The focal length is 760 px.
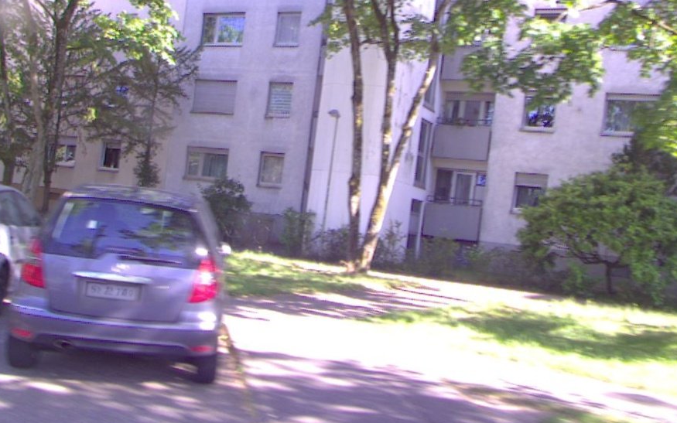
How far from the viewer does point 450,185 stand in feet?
93.1

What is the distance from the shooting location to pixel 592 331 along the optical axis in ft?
40.9

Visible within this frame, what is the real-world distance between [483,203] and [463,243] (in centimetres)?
164

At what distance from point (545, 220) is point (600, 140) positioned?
19.2 feet

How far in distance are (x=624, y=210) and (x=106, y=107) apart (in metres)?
20.7

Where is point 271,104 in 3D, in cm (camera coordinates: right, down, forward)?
(-273, -419, 3122)

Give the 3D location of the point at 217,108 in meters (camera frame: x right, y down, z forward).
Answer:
(-5.06, -4.15, 32.24)

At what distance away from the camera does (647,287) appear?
776 inches

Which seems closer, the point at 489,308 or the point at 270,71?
the point at 489,308

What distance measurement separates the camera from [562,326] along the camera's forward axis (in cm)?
1281

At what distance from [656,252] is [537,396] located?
1481cm

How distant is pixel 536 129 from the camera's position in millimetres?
26397

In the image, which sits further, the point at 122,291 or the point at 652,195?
the point at 652,195

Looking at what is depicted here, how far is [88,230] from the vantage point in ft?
24.2

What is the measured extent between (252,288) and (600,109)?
1656cm

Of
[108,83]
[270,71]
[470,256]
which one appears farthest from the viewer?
[270,71]

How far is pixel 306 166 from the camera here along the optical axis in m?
30.2

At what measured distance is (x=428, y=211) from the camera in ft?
90.9

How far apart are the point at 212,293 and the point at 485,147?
21.8 m

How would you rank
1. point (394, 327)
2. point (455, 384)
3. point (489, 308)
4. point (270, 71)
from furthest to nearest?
point (270, 71)
point (489, 308)
point (394, 327)
point (455, 384)

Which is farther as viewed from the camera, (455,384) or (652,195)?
(652,195)

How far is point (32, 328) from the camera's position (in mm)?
5937

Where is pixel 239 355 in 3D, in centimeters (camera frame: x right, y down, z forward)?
(-101, 141, 776)
